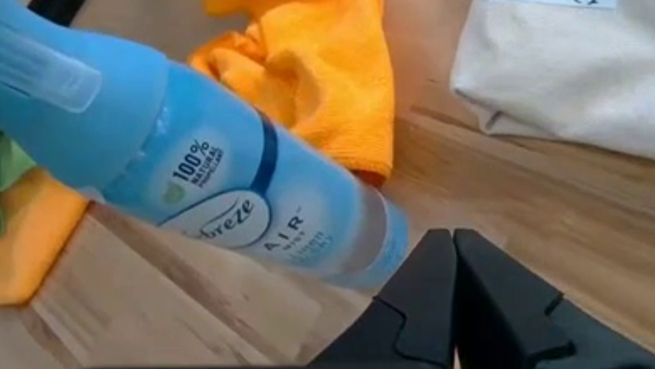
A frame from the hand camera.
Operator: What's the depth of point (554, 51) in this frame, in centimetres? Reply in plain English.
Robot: The distance between the lens and point (554, 51) is 26.0 centimetres.
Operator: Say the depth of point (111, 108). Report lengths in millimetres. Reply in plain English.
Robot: In camera coordinates, point (111, 108) has a depth of 167 millimetres.
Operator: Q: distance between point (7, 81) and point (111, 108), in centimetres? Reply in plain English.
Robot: From point (7, 81) to point (111, 108) it is 2.5 centimetres.
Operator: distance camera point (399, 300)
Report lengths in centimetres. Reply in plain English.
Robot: The camera is separated from point (399, 300) by 7.4 centimetres.
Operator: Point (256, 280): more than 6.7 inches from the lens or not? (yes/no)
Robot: yes
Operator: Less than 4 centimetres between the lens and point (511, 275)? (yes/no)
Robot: no
